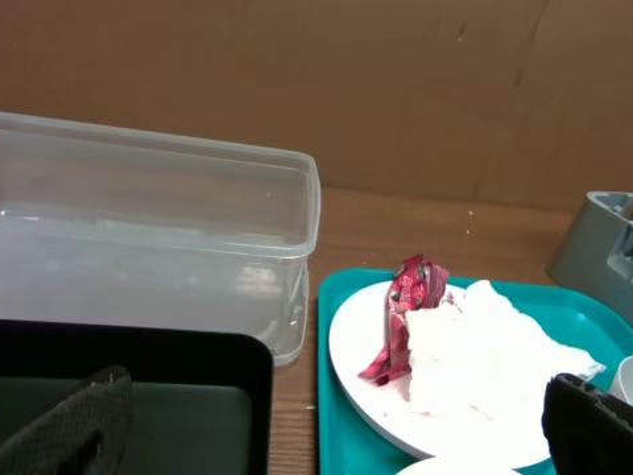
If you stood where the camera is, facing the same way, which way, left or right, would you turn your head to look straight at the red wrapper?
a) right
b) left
a)

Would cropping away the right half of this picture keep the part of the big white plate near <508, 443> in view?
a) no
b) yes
a)

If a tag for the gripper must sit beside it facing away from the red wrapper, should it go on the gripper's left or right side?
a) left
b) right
a)

